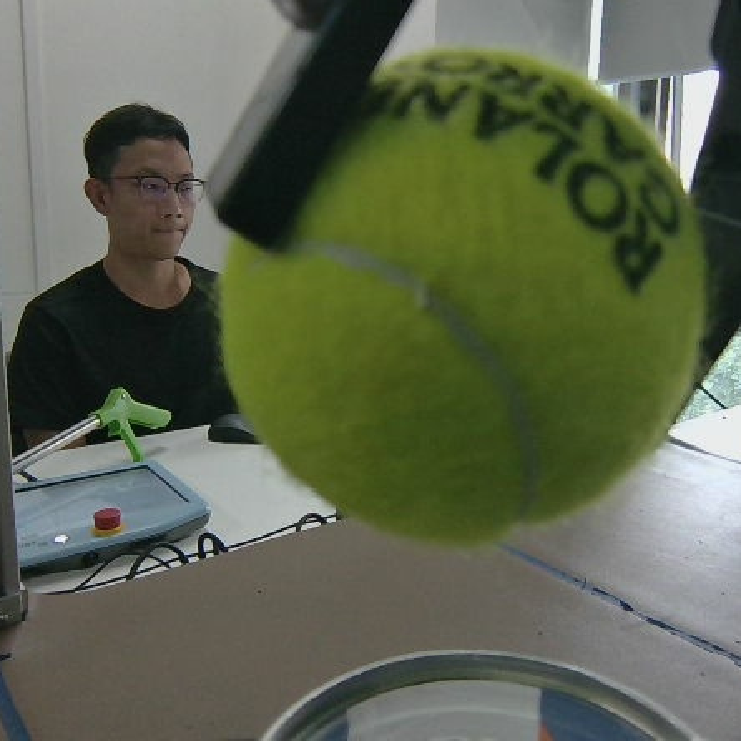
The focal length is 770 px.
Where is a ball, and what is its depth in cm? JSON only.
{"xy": [464, 346], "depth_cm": 14.7}
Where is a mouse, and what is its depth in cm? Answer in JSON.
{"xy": [231, 426], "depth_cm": 130.1}
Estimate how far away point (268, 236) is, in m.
0.151
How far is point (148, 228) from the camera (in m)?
1.359
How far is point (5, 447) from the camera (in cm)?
51.2
